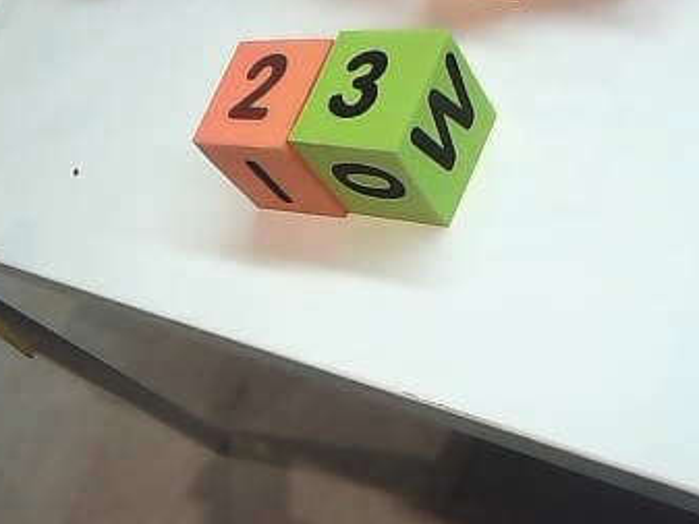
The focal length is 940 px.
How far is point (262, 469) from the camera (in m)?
1.323
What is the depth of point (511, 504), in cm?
111.3
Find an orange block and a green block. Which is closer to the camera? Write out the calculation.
Orange block: at (268, 83), depth ≈ 37.0 cm
Green block: at (393, 127), depth ≈ 32.6 cm
Depths: 32.6 < 37.0
Closer: green block
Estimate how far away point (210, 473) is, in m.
1.368
